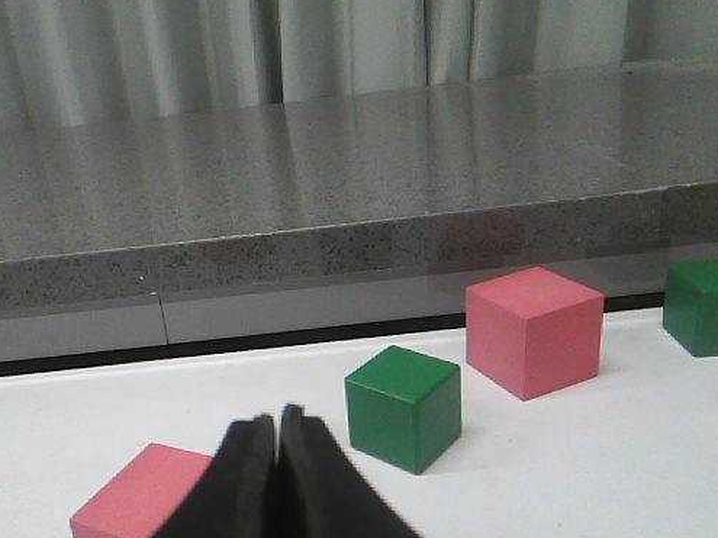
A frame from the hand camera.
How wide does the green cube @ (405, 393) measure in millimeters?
65 mm
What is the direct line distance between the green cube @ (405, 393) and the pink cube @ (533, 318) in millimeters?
103 mm
